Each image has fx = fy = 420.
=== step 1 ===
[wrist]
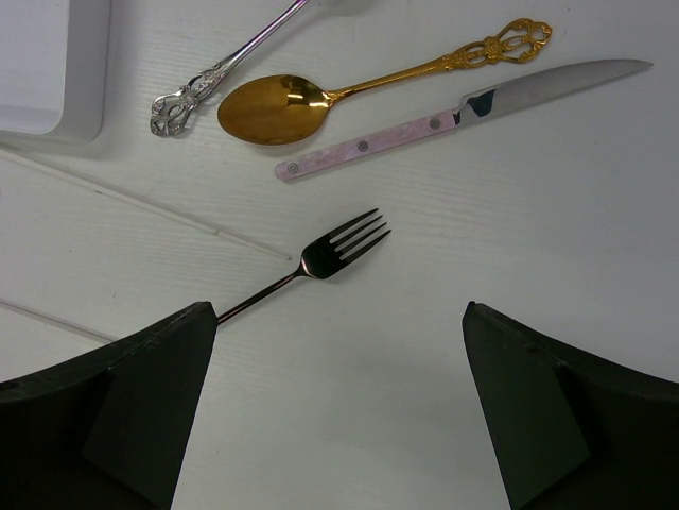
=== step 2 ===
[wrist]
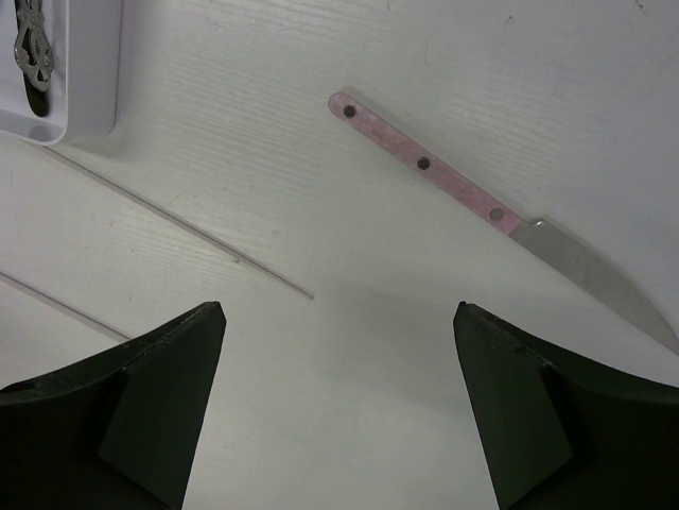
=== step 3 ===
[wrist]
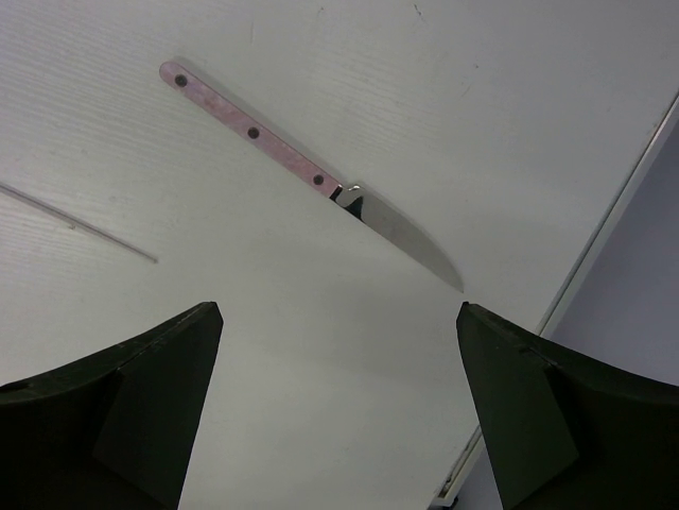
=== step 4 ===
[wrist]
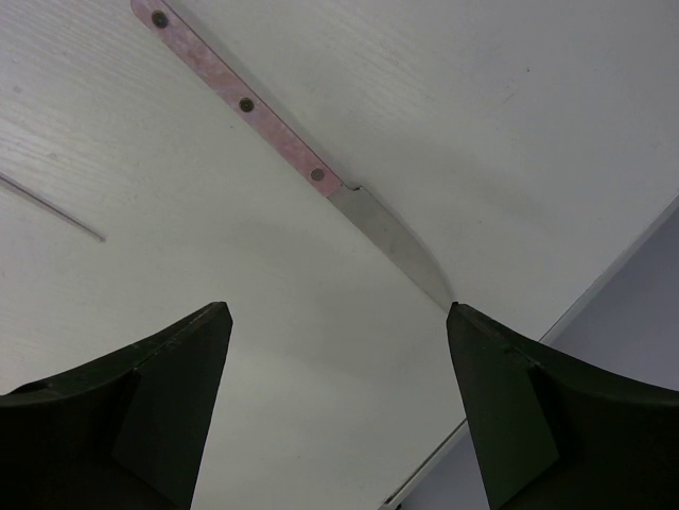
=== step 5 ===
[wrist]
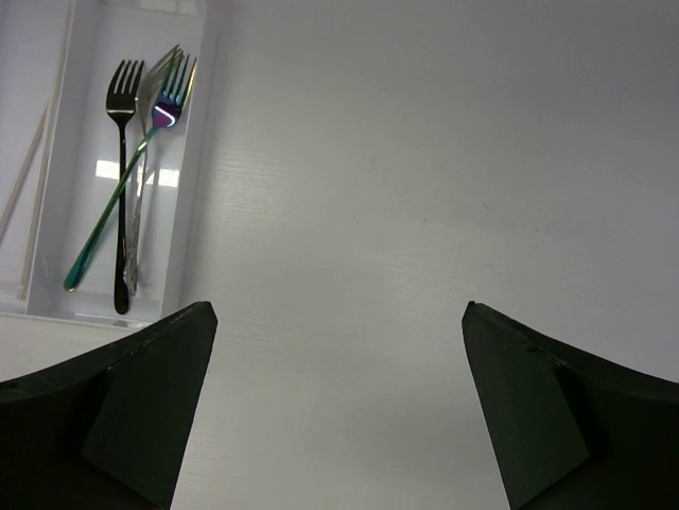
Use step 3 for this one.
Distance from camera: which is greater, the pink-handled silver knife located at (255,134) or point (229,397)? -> point (229,397)
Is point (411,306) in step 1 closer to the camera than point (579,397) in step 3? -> no
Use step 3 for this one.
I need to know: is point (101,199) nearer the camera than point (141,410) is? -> no
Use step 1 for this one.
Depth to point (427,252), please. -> 268 millimeters
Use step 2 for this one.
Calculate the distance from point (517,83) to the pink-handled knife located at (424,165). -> 57 millimeters
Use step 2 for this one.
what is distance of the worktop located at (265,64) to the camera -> 216 millimeters
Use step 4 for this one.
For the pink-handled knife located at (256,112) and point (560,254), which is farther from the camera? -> point (560,254)
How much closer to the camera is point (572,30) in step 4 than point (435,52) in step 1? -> 64 millimeters
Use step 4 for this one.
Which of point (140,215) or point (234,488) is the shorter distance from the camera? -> point (140,215)
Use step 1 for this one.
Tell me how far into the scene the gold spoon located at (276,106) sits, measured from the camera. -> 244 millimeters
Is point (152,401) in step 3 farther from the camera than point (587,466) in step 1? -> yes
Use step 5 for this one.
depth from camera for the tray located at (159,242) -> 340 millimeters
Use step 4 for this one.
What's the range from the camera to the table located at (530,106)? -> 210 millimeters
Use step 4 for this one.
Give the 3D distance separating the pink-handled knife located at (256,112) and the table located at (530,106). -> 137 millimeters
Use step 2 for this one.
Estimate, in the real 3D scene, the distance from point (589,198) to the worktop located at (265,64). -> 179 millimeters
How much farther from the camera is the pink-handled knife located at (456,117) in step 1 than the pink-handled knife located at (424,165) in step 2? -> 43 millimeters
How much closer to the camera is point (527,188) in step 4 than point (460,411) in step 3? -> 114 millimeters
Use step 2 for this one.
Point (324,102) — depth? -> 217 millimeters
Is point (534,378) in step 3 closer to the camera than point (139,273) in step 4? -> yes
